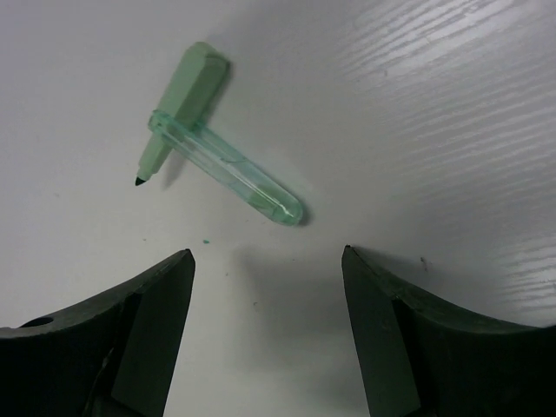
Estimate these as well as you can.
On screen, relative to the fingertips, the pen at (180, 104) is higher.
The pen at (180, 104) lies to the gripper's left.
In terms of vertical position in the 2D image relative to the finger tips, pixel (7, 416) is further down.
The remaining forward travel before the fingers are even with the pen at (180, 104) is 0.061 m.
